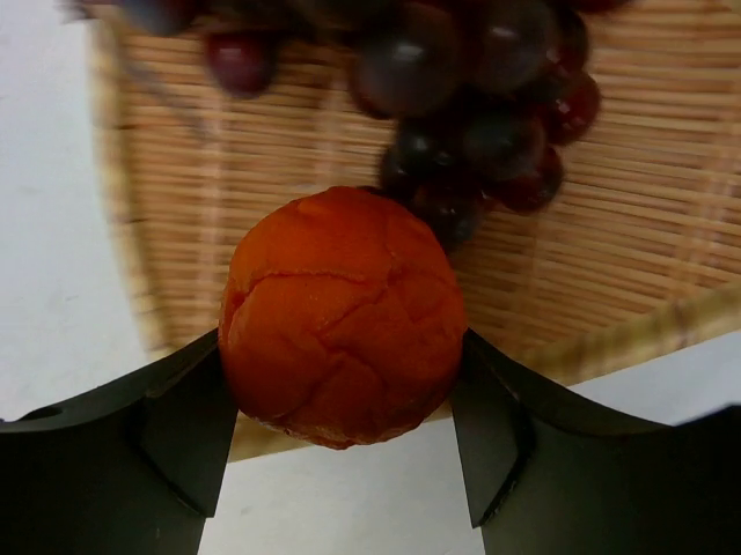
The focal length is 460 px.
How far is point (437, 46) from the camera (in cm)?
7.9
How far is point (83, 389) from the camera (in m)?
0.200
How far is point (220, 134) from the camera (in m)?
0.149
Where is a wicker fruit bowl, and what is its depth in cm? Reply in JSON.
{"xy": [598, 286], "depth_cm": 14.5}
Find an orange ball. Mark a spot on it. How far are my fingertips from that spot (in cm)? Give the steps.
Where the fingertips would meet: pixel (345, 333), depth ≈ 14.9 cm
Orange ball: pixel (343, 324), depth ≈ 9.5 cm
Forward = object depth − fingertip depth = 9.5 − 14.9 = -5.4 cm
Right of the fingertips ≈ 0.2 cm
Down from the fingertips ≈ -0.8 cm
Distance = √(forward² + right² + down²) = √((-5.4)² + 0.2² + (-0.8)²) = 5.5 cm
